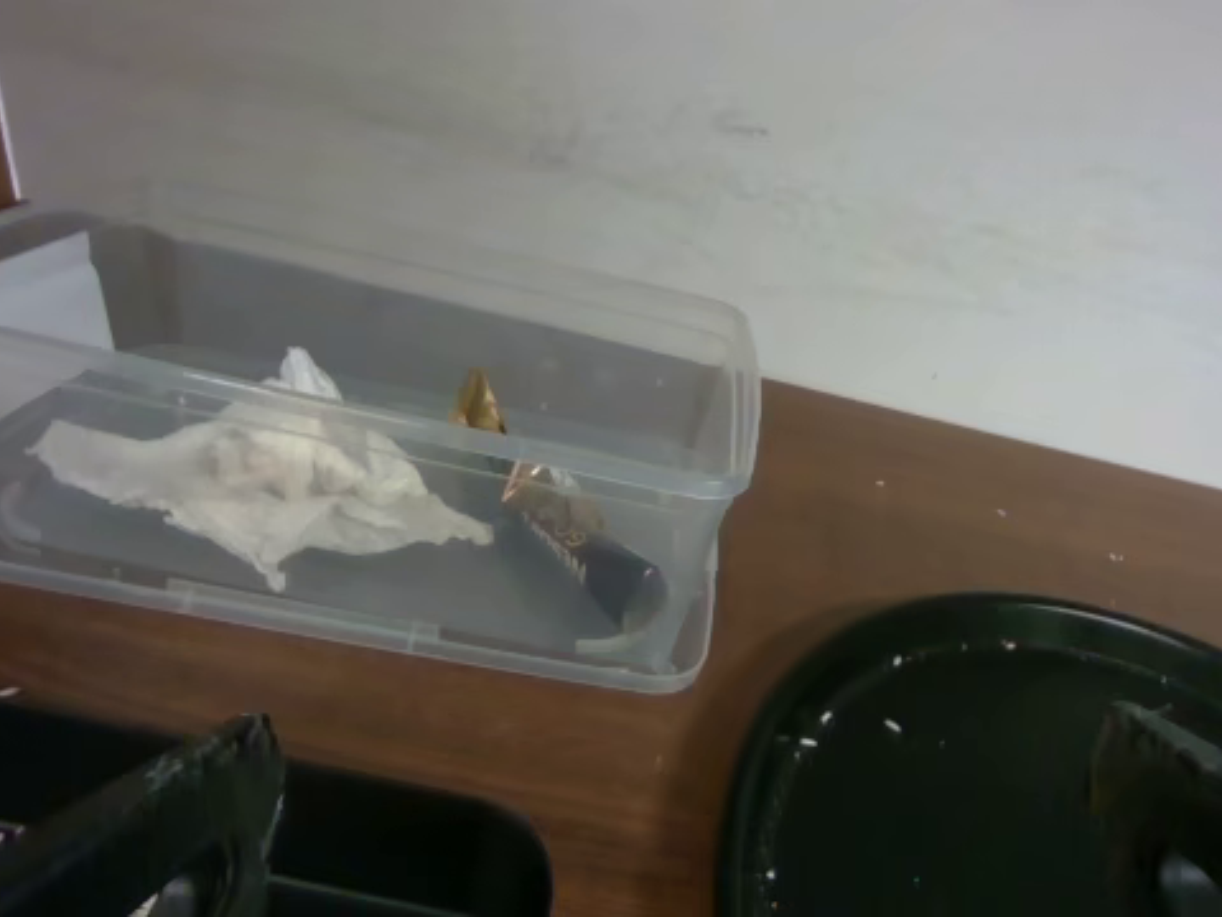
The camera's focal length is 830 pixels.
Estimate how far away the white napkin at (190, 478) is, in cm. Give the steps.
Real span: about 15.4 cm
Edge pixels: (38, 442), (447, 540)
Span in pixels = sqrt((447 - 38)^2 + (540 - 442)^2) = 421 px
Distance from the camera = focal length * real span / span in pixels = 830 * 15.4 / 421 = 30.4 cm
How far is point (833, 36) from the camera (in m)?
0.516
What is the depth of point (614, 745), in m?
0.309
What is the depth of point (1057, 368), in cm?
60.8
